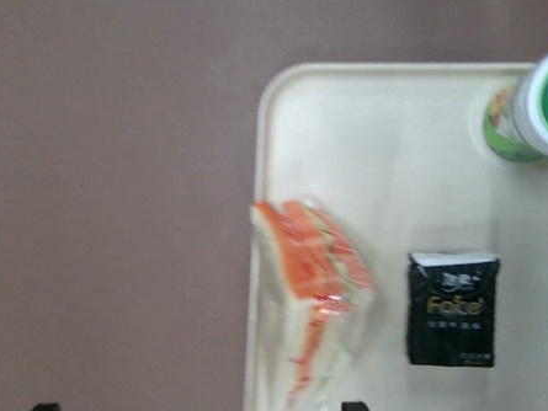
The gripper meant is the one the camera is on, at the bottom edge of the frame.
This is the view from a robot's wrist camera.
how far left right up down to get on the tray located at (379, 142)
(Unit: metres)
0.107 right / 0.101 up
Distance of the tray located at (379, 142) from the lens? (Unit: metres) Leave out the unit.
0.323
